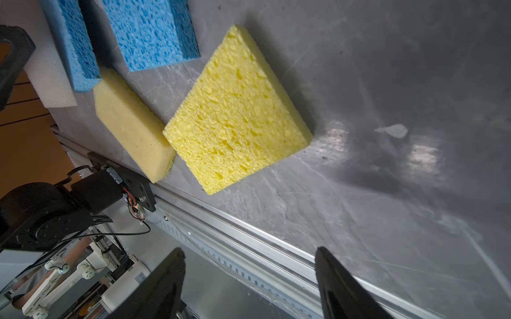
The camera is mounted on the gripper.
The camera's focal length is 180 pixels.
Would shifting the pale sponge at 237,126 to the left, in the camera's view, reduce its clearance from the blue sponge at 151,24?
yes
After a horizontal flip of the image, would the blue sponge at 151,24 sit on the right side of the pale sponge at 237,126?
yes
If y increases upward from the bottom of the image, is the y of the pale sponge at 237,126 minus the y of the blue sponge at 151,24 positive or negative?
negative
